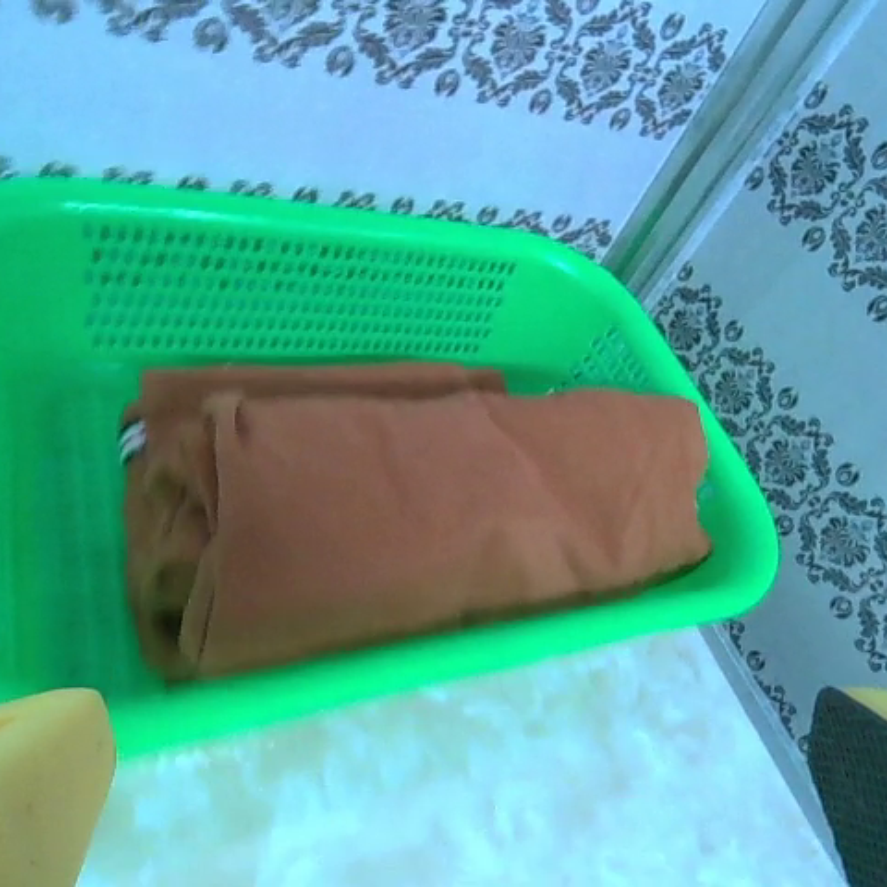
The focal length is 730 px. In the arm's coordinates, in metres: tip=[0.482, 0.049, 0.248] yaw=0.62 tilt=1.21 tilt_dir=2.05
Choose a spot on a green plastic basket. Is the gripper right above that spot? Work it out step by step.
Green plastic basket: pixel (483, 647)
Where the gripper would land: below the image
Error right in the image ≈ 0.059 m
Error up in the image ≈ 0.089 m
Image right, in the arm's axes = (cos(yaw), sin(yaw)) = (cos(0.62), sin(0.62)) = (0.814, 0.581)
Image up, in the arm's axes = (-sin(yaw), cos(yaw)) = (-0.581, 0.814)
Move = error right × image right + error up × image up = 0.059 × (0.814, 0.581) + 0.089 × (-0.581, 0.814) = (-0.004, 0.107) m
Target = tip + move = (0.482, 0.049) + (-0.004, 0.107) = (0.478, 0.156) m
Distance to move = √((-0.004)² + 0.107²) = 0.107 m
Lined up (within 0.02 m)? 0.107 ≥ 0.02, so no
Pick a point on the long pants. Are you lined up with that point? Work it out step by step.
Long pants: pixel (427, 509)
Where the gripper would land: below the image
Error right in the image ≈ 0.031 m
Error up in the image ≈ 0.134 m
Image right, in the arm's axes = (cos(yaw), sin(yaw)) = (cos(0.62), sin(0.62)) = (0.814, 0.581)
Image up, in the arm's axes = (-sin(yaw), cos(yaw)) = (-0.581, 0.814)
Move = error right × image right + error up × image up = 0.031 × (0.814, 0.581) + 0.134 × (-0.581, 0.814) = (-0.053, 0.127) m
Target = tip + move = (0.482, 0.049) + (-0.053, 0.127) = (0.429, 0.176) m
Distance to move = √((-0.053)² + 0.127²) = 0.138 m
Lined up (within 0.02 m)? 0.138 ≥ 0.02, so no
